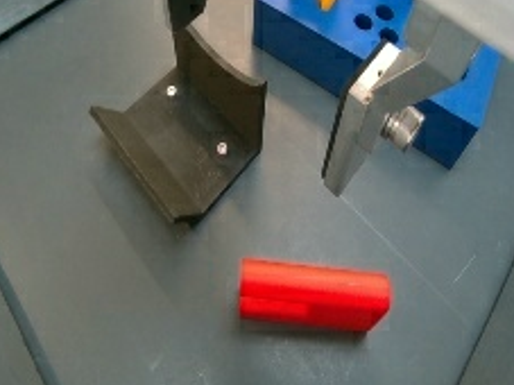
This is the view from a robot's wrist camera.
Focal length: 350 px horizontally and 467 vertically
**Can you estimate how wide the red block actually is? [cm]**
4 centimetres

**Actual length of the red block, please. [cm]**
10 centimetres

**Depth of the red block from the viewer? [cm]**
23 centimetres

